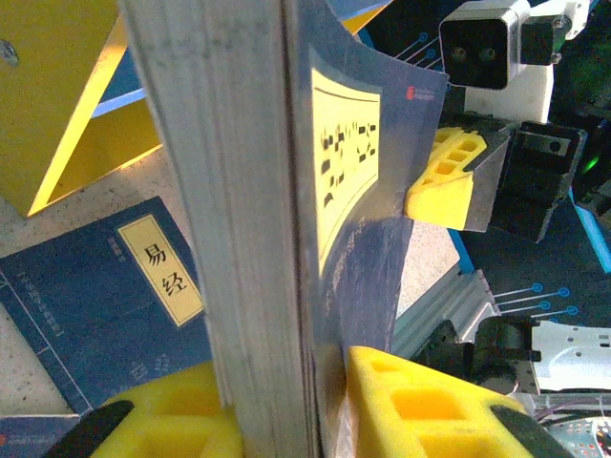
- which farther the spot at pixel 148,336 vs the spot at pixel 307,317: the spot at pixel 148,336
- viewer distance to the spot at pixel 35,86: 165 millimetres
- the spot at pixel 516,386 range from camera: 428 millimetres
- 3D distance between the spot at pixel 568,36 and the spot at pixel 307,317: 239 millimetres
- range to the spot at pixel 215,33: 43 millimetres
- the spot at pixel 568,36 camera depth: 204 millimetres
